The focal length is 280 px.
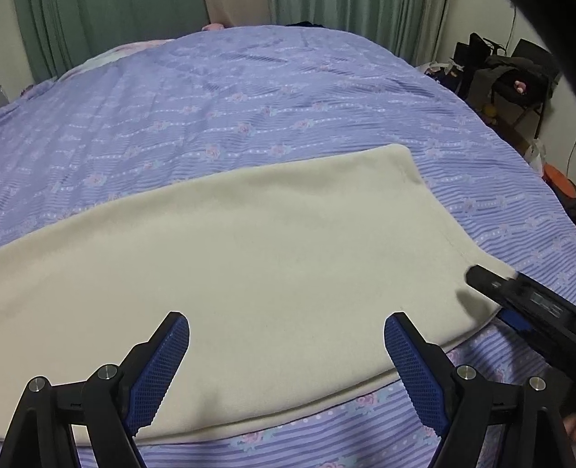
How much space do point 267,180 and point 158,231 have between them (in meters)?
0.13

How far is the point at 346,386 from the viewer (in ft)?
0.59

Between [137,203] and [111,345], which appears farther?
[137,203]

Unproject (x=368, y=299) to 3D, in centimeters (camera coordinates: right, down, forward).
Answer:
(6.7, 5.4, 22.3)

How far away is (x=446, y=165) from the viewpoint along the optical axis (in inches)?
14.35

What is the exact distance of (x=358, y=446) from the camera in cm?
15.2

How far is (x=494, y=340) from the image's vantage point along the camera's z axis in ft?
0.66

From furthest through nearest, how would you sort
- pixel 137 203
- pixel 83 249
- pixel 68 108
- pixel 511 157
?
1. pixel 68 108
2. pixel 511 157
3. pixel 137 203
4. pixel 83 249

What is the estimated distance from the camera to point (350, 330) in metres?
0.21

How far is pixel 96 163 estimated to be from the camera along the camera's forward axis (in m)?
0.34

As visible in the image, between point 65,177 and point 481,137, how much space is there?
0.76 meters

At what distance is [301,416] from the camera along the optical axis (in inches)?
6.60

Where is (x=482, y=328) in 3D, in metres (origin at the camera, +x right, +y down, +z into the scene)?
(0.185, 0.088, 0.208)

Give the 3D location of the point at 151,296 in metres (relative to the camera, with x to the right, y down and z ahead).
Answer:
(-0.117, 0.053, 0.215)

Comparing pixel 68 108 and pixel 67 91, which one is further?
pixel 67 91

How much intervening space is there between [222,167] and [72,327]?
247 mm

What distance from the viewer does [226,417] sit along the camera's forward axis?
0.534 feet

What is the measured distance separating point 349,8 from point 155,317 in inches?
87.48

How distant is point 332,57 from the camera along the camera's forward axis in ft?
2.18

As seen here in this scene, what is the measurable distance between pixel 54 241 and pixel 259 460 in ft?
1.01

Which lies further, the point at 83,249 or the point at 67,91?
the point at 67,91

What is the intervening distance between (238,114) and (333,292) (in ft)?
1.06

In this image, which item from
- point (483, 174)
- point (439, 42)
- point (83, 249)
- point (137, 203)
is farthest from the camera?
point (439, 42)
